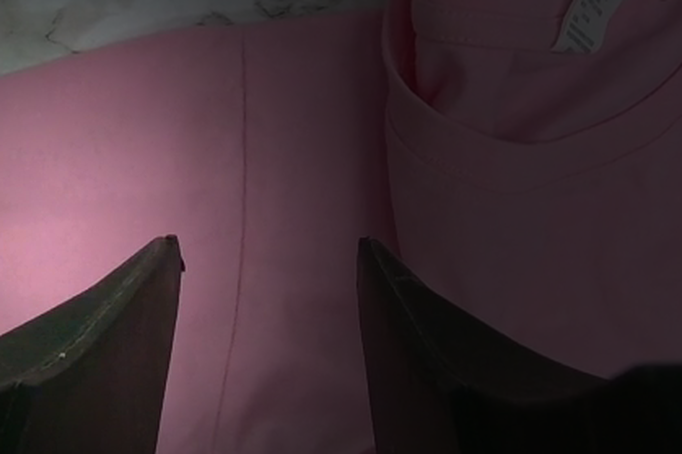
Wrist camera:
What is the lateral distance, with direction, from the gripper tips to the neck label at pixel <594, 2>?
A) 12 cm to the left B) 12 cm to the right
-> B)
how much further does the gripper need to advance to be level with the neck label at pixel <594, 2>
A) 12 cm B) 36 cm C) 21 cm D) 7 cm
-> A)
